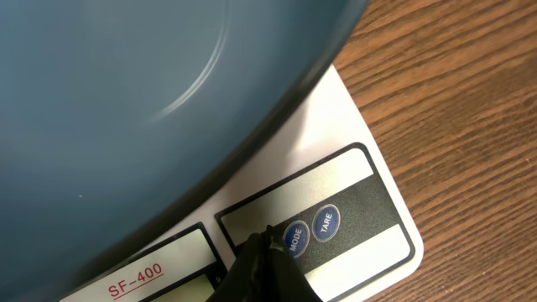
object length the TARE button @ (327,218): 0.6 inches
width (the TARE button @ (327,218)): 0.4 inches
Euclidean the white scale @ (329,200)–the TARE button @ (327,218): 0.3 inches
